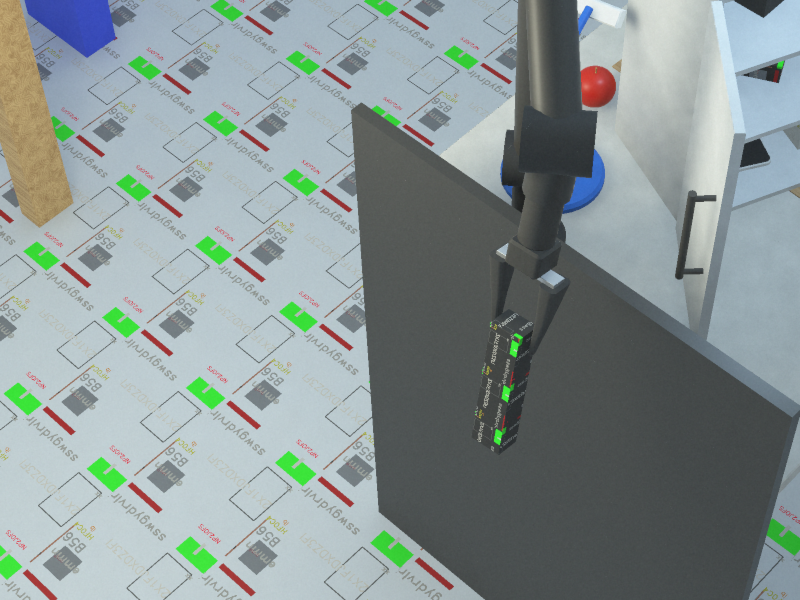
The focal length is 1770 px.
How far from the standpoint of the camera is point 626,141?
8.588 feet

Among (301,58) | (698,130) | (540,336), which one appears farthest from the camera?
(301,58)

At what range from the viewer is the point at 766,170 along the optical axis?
101.61 inches

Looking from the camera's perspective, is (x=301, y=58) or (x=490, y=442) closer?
(x=490, y=442)

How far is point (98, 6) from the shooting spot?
153.65 inches

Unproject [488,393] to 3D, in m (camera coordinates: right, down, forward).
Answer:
(0.111, 0.117, 2.222)

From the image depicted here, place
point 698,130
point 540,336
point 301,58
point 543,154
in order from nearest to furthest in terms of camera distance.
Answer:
point 543,154, point 540,336, point 698,130, point 301,58

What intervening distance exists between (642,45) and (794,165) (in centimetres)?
32.0

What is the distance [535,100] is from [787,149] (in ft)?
2.50

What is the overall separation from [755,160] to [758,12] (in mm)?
288

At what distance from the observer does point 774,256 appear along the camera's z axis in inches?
98.37

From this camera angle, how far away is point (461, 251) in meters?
2.42

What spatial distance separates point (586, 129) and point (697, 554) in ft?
2.54

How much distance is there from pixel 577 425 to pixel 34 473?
1.26 meters

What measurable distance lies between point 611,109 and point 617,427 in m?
0.54

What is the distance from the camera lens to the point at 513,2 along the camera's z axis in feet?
13.29

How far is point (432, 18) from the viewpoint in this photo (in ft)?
13.21

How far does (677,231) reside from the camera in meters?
2.51

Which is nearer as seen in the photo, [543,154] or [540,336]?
[543,154]

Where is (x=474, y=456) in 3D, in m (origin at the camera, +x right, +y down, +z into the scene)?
(0.118, 0.247, 2.794)

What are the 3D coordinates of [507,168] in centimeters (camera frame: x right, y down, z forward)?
(14.2, -17.4, 234.1)

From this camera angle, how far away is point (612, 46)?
2.76 m
